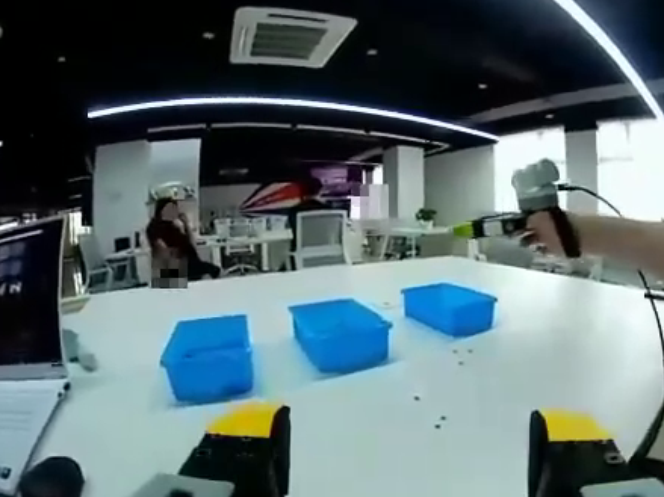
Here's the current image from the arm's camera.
- Check whether the distance from the camera to the white table at (395, 481) exceeds 1 foot. Yes or no?
- no
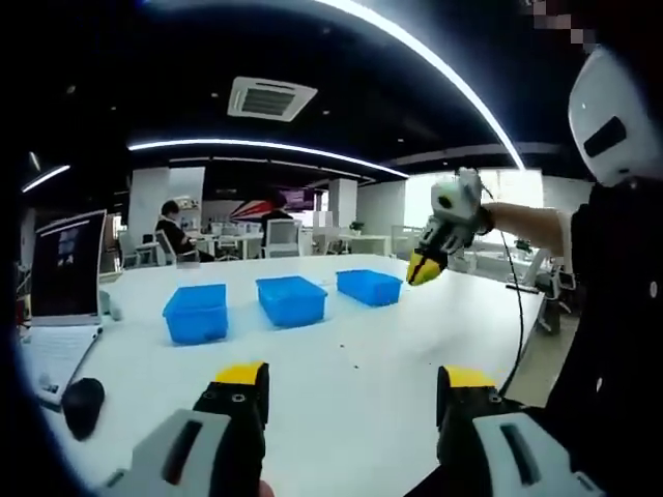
- Check whether the distance from the camera to point (392, 355) exceeds 0.5 feet. Yes or no?
- yes
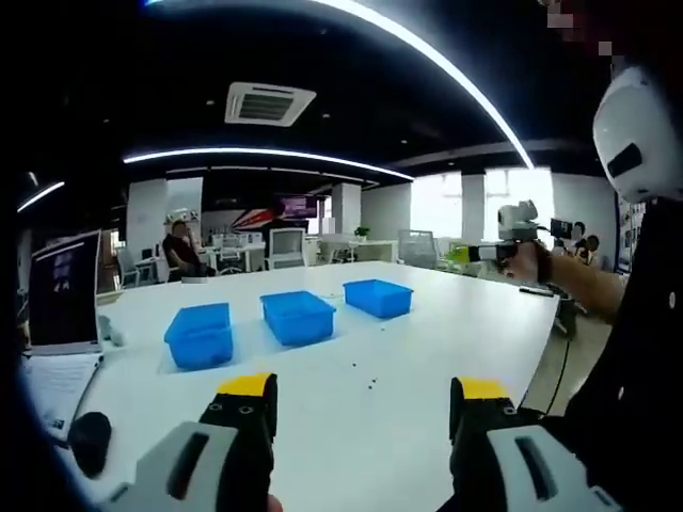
- Check whether the distance from the camera to the white table at (352, 426) exceeds 0.39 feet. Yes or no?
- yes
